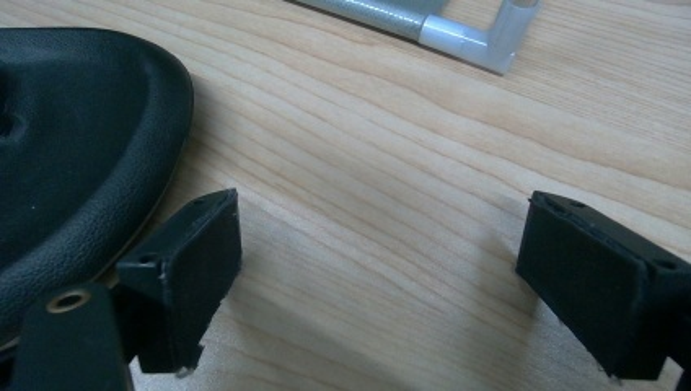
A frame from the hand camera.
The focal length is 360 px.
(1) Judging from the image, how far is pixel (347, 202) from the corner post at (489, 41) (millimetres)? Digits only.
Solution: 79
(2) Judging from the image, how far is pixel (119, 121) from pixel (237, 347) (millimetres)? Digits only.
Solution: 71
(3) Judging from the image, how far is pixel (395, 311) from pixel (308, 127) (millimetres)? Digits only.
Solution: 68
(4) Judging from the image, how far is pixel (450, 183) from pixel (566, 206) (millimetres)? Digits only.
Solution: 40
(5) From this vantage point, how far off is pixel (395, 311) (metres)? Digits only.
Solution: 0.097
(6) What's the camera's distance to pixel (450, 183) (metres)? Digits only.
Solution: 0.116
